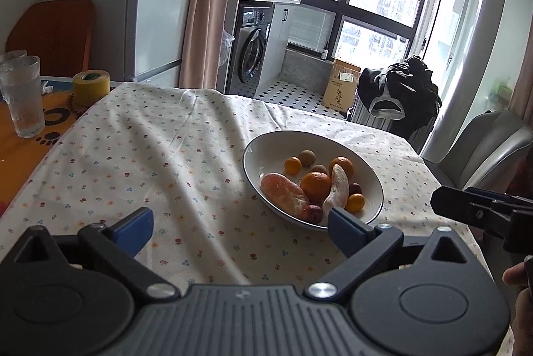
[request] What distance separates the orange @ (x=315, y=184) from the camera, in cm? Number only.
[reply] 34.4
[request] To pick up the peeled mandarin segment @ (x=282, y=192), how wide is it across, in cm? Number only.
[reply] 3.9
